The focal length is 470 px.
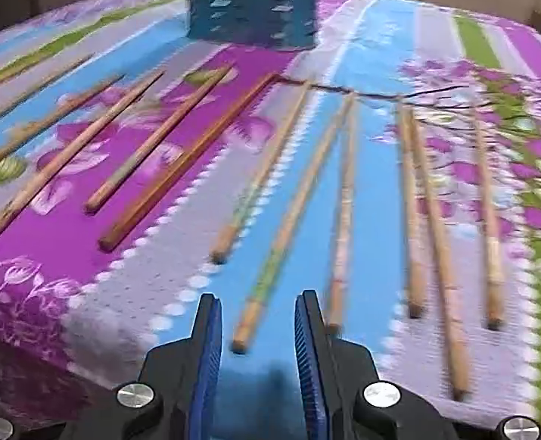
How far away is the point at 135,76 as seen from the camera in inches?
14.97

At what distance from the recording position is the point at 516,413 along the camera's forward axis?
0.13 meters

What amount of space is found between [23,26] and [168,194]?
1.756 feet

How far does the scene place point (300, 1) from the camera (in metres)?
0.42

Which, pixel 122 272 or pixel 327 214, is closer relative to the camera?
pixel 122 272

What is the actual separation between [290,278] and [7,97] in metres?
0.31

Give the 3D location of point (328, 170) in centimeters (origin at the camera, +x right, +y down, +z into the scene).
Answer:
(3.2, -2.7, 25.7)

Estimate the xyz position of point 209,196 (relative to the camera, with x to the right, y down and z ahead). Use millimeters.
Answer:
(-31, -12, 235)

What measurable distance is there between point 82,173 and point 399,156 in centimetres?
18.7

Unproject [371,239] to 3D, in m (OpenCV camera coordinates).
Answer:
(0.046, 0.009, 0.211)

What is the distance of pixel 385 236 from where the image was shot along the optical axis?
212 mm

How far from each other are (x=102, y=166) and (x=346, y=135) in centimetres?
15.2

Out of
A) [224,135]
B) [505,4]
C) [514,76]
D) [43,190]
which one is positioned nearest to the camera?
[43,190]

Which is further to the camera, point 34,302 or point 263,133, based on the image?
point 263,133

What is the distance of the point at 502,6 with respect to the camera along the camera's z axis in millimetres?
1367

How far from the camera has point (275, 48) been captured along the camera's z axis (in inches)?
17.38

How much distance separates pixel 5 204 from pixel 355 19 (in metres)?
0.49

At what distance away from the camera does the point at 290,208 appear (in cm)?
22.7

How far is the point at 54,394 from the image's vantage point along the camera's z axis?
205 millimetres

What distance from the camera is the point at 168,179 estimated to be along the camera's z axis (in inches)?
9.46

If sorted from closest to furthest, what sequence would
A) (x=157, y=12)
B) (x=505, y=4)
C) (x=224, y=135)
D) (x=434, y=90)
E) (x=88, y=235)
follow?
(x=88, y=235)
(x=224, y=135)
(x=434, y=90)
(x=157, y=12)
(x=505, y=4)

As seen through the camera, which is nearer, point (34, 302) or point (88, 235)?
point (34, 302)

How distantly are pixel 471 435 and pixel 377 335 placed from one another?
9.7cm
